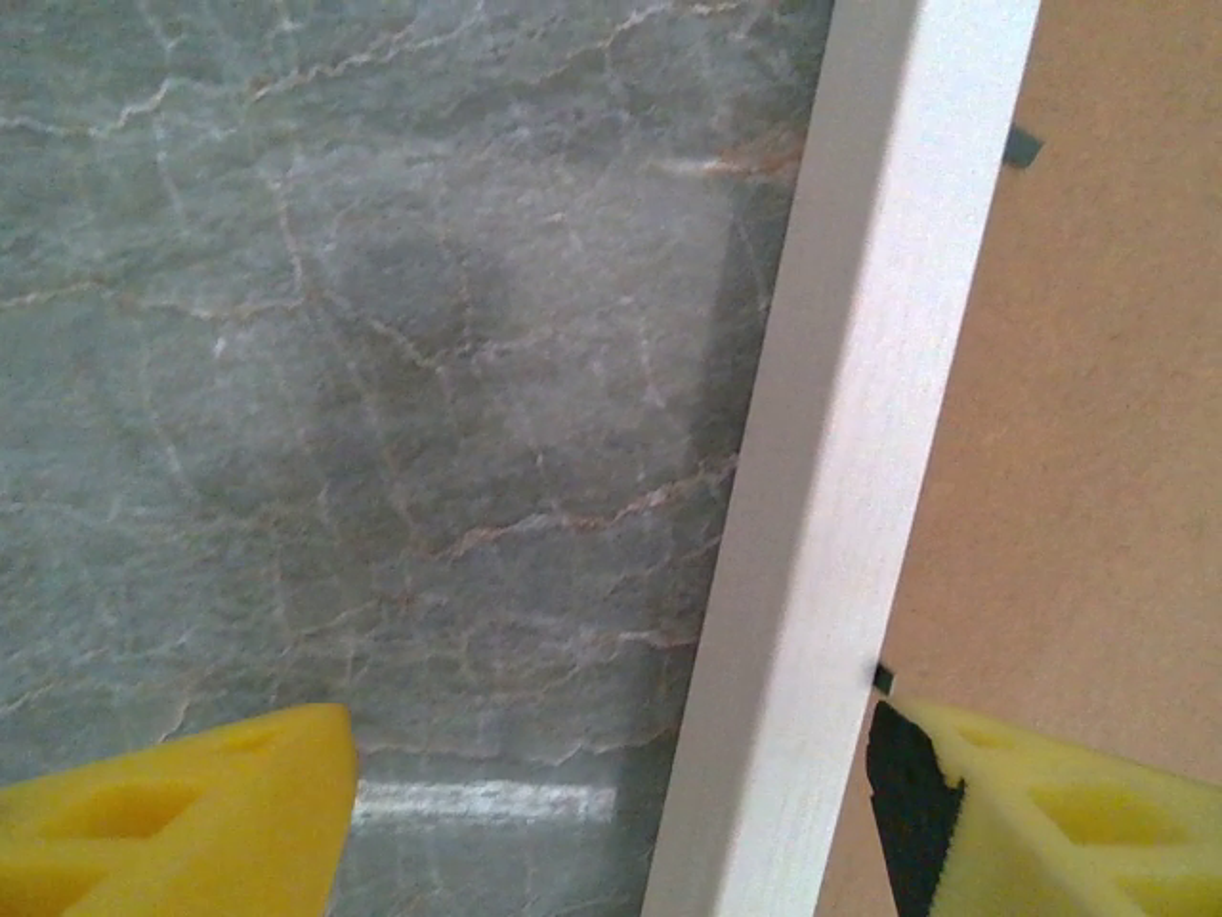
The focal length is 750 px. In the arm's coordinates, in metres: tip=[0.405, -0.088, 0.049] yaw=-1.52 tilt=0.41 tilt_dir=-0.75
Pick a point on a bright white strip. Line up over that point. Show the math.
Bright white strip: pixel (482, 801)
Where the gripper would land: (551, 631)
Gap right in the picture ≈ -0.014 m
Gap up in the picture ≈ -0.030 m
Picture right, in the arm's axes = (cos(yaw), sin(yaw)) = (cos(-1.52), sin(-1.52)) = (0.051, -0.999)
Picture up, in the arm's axes = (-sin(yaw), cos(yaw)) = (0.999, 0.051)
Move = gap right * picture right + gap up * picture up = -0.014 * (0.051, -0.999) + (-0.030) * (0.999, 0.051) = (-0.031, 0.012) m
Target = tip + move = (0.405, -0.088) + (-0.031, 0.012) = (0.374, -0.076) m
Length of the move = sqrt((-0.031)^2 + 0.012^2) = 0.033 m
Lined up before the move (within 0.02 m)? 0.033 >= 0.02, so no
